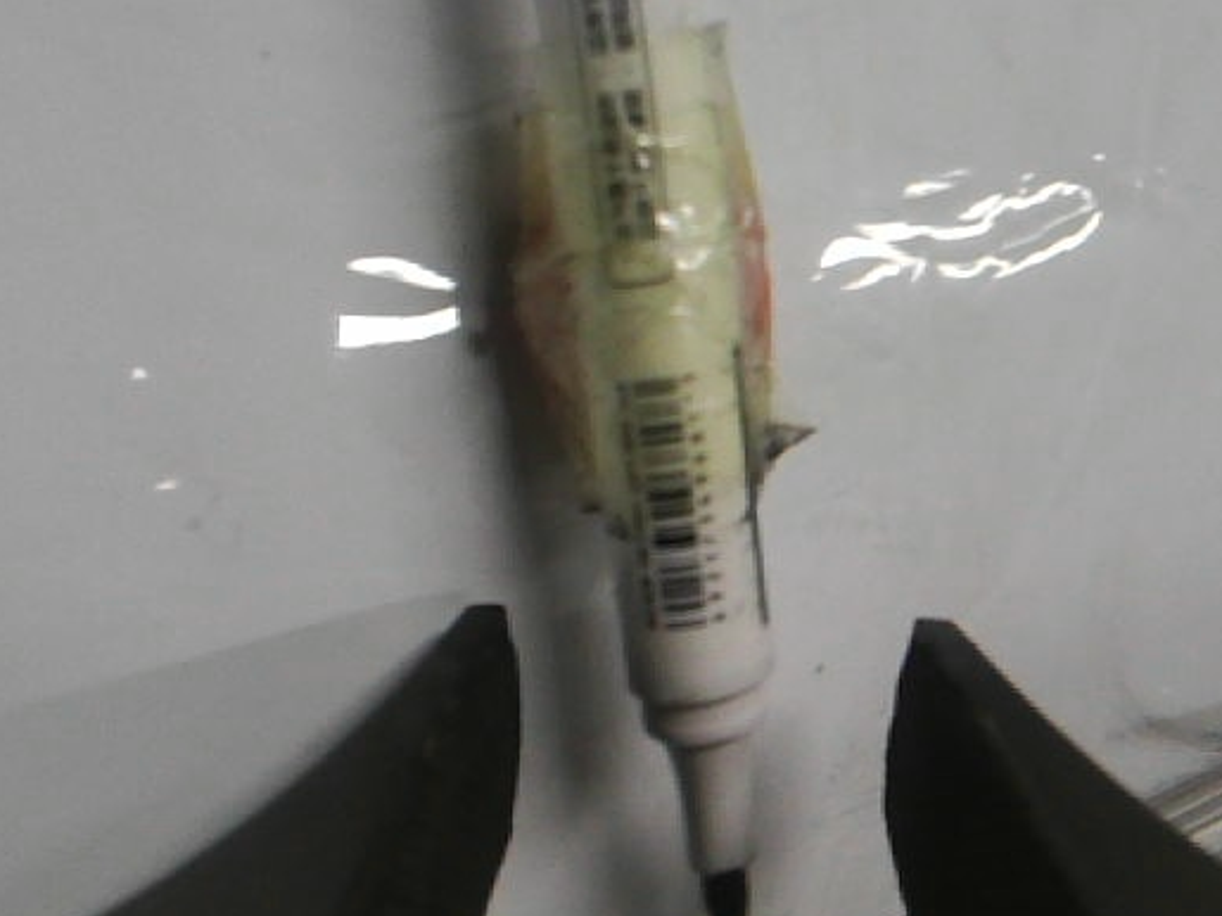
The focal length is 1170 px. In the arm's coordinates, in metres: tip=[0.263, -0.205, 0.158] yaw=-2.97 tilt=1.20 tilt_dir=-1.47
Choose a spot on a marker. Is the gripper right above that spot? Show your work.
Marker: at (641, 266)
Spot straight below the gripper: (704, 700)
Offset right in the picture ≈ -0.014 m
Offset up in the picture ≈ 0.024 m
Picture right, in the arm's axes = (cos(yaw), sin(yaw)) = (cos(-2.97), sin(-2.97)) = (-0.985, -0.171)
Picture up, in the arm's axes = (-sin(yaw), cos(yaw)) = (0.171, -0.985)
Move = offset right × picture right + offset up × picture up = -0.014 × (-0.985, -0.171) + 0.024 × (0.171, -0.985) = (0.018, -0.021) m
Target = tip + move = (0.263, -0.205) + (0.018, -0.021) = (0.281, -0.226) m
Distance to move = √(0.018² + (-0.021)²) = 0.028 m
Lined up (within 0.02 m)? 0.028 ≥ 0.02, so no
